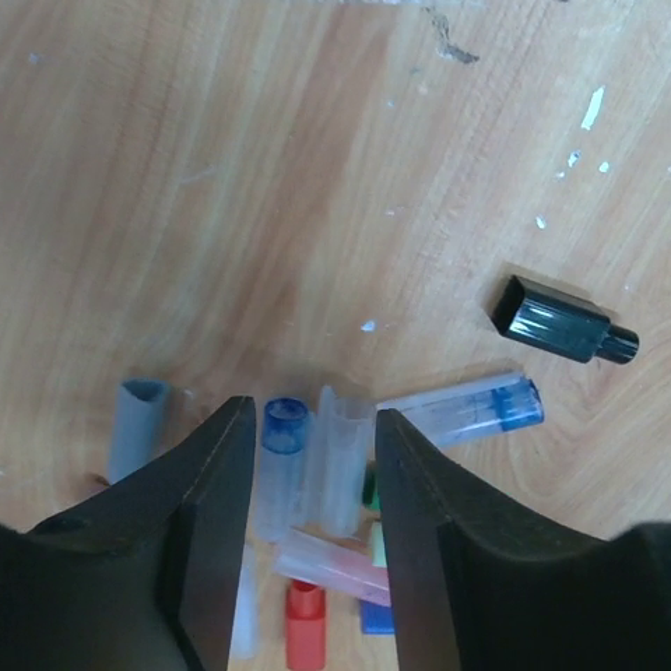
- est. length of the black cap at 541,318: 35 mm
- breadth of the black cap at 541,318: 14 mm
- depth at the black cap at 541,318: 141 mm
